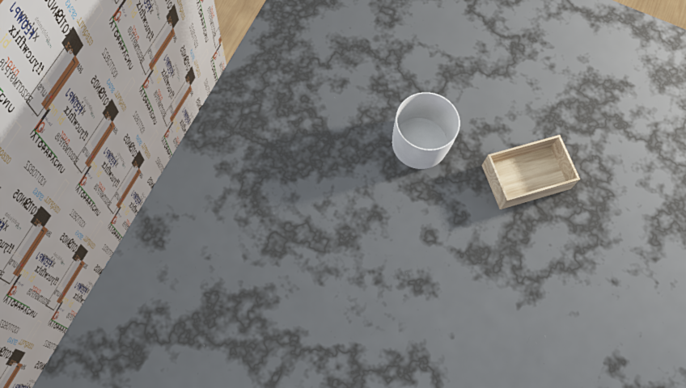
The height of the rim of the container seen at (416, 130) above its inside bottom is 0.058m.
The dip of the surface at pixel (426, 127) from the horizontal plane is 0 degrees.
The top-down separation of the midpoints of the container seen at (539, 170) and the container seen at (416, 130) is 0.133m.
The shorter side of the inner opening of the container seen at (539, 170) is 0.054m.
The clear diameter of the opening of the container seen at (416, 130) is 0.070m.
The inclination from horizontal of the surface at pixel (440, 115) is 87 degrees.
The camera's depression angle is 69 degrees.
